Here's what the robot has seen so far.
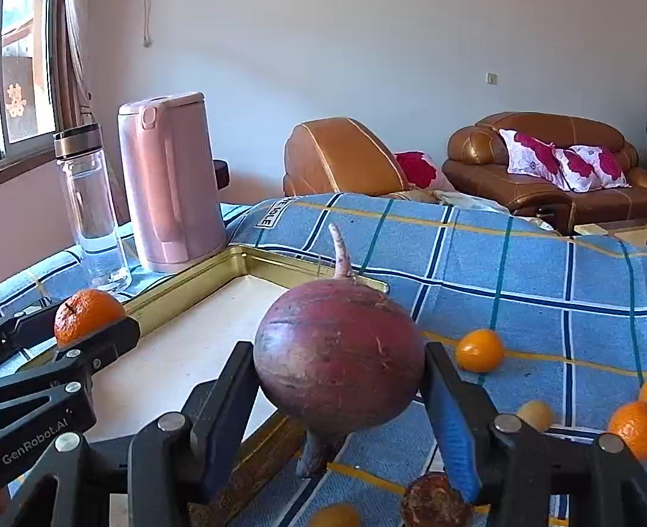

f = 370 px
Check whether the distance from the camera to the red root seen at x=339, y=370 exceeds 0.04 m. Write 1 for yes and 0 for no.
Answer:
1
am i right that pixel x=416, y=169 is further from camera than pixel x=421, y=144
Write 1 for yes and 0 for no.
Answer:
0
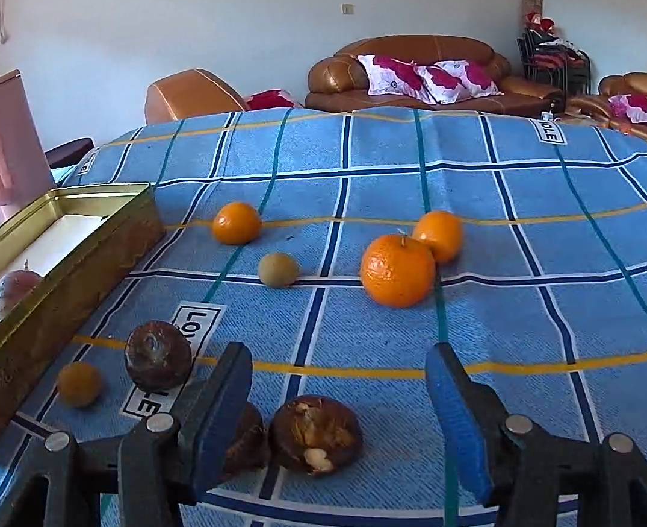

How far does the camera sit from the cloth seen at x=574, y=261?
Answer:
approximately 0.23 m
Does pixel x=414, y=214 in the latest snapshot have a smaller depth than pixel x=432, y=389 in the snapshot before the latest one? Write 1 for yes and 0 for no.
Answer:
0
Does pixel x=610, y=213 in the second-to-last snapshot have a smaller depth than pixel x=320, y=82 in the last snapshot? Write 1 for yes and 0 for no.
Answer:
1
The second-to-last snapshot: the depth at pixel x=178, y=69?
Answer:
approximately 2.10 m
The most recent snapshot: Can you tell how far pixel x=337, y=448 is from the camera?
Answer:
approximately 0.14 m
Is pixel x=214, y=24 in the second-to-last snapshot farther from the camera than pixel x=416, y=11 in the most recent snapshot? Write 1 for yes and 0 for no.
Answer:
0
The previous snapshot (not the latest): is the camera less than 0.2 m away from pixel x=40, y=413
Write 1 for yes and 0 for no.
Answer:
1
